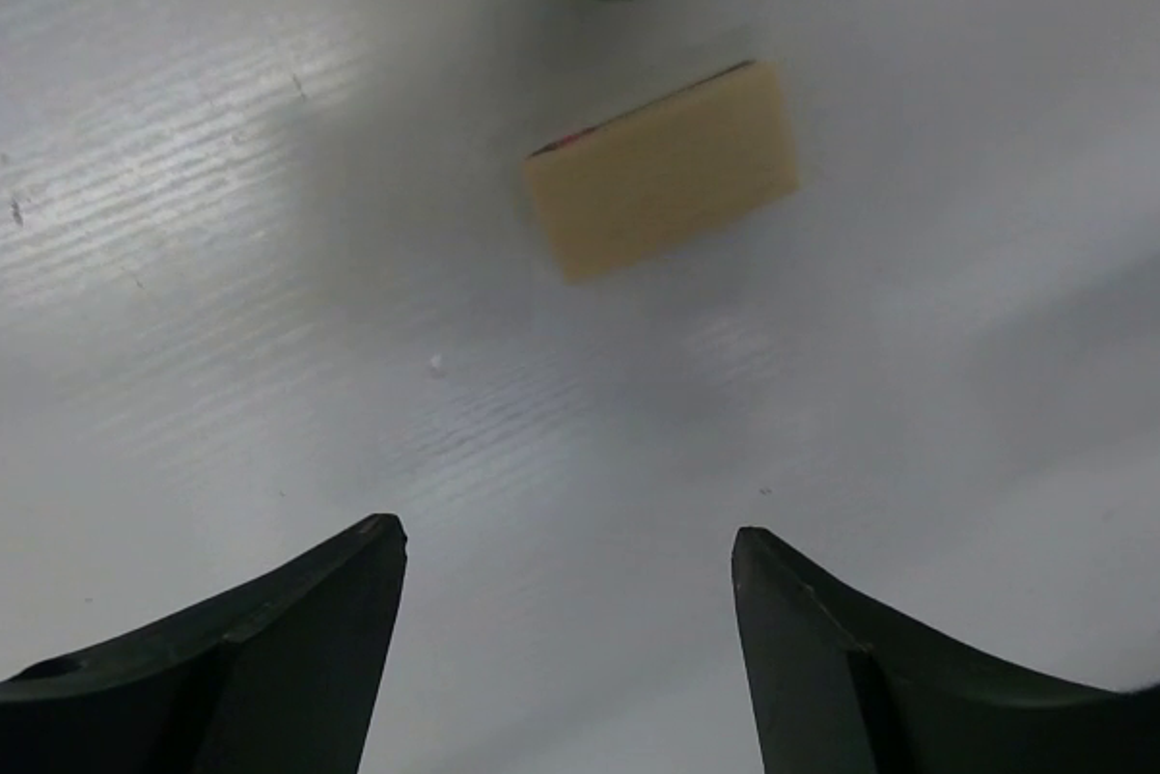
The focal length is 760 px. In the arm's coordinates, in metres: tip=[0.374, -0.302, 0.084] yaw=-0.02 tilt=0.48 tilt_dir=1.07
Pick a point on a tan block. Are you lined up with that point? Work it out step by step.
Tan block: at (662, 168)
Going straight down, the gripper lands at: (516, 404)
Error right in the image ≈ 0.035 m
Error up in the image ≈ 0.062 m
Image right, in the arm's axes = (cos(yaw), sin(yaw)) = (cos(-0.02), sin(-0.02)) = (1.000, -0.020)
Image up, in the arm's axes = (-sin(yaw), cos(yaw)) = (0.020, 1.000)
Move = error right * image right + error up * image up = 0.035 * (1.000, -0.020) + 0.062 * (0.020, 1.000) = (0.036, 0.061) m
Goal = tip + move = (0.374, -0.302) + (0.036, 0.061) = (0.410, -0.241) m
Length of the move = sqrt(0.036^2 + 0.061^2) = 0.071 m
Lined up (within 0.02 m)? 0.071 >= 0.02, so no
